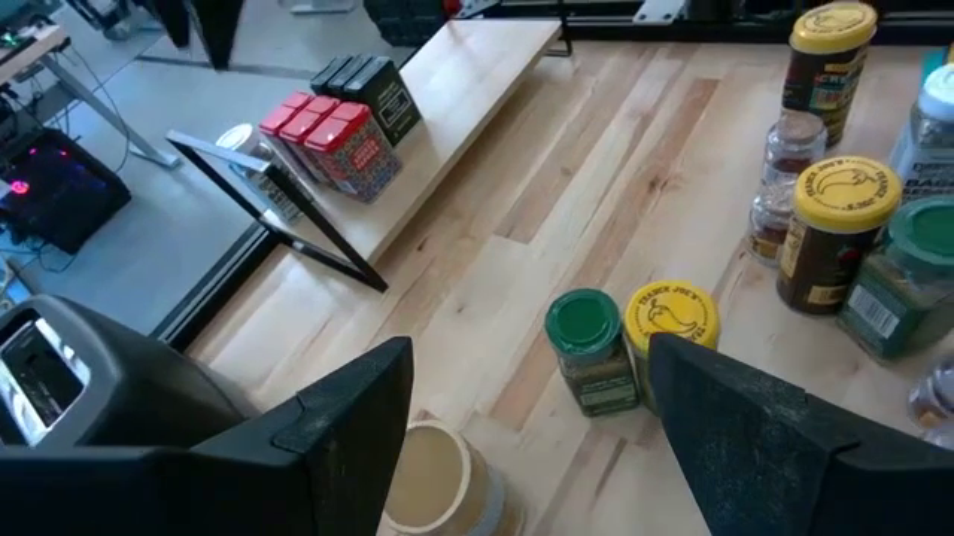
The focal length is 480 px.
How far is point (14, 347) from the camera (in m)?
0.389
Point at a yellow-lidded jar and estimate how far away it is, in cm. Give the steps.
Location: (850, 186)
Endpoints: (795, 211), (866, 252)
Size in the image = √((866 - 795)² + (252 - 211)²) = 82 px
True size ≈ 4.5 cm
Distance = focal length × true size / size in the image = 480 × 4.5 / 82 = 26.3 cm
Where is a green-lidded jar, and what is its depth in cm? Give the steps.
Location: (585, 325)
Endpoints: (558, 359), (622, 344)
Size in the image = √((622 - 558)² + (359 - 344)²) = 66 px
True size ≈ 3.8 cm
Distance = focal length × true size / size in the image = 480 × 3.8 / 66 = 27.6 cm
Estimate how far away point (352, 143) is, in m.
0.478
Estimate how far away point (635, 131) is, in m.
0.509
